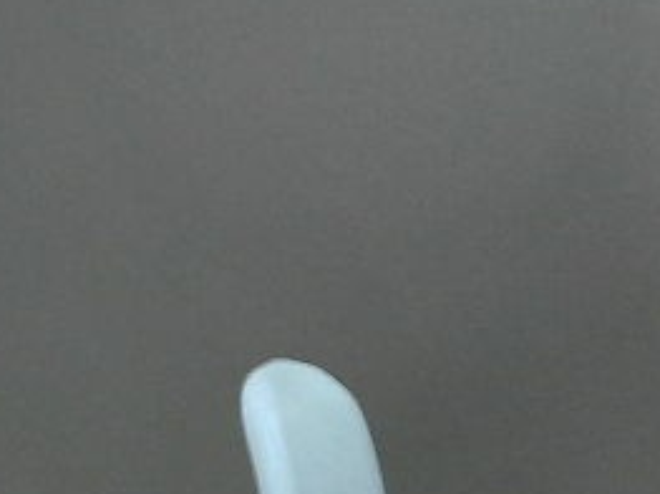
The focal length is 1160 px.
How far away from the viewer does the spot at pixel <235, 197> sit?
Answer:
Close to 25.9 centimeters.
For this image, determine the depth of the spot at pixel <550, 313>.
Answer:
24.4 centimeters, roughly.
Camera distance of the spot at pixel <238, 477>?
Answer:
25.4 centimeters.
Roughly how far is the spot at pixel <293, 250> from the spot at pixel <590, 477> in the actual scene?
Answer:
Around 7.6 centimeters.
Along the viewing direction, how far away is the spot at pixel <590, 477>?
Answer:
That's 24.0 centimeters.
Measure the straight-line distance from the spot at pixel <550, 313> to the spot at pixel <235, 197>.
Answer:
The distance is about 7.2 centimeters.
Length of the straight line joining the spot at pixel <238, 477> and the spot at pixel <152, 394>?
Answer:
That's roughly 2.6 centimeters.
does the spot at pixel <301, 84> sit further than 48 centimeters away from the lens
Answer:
No.
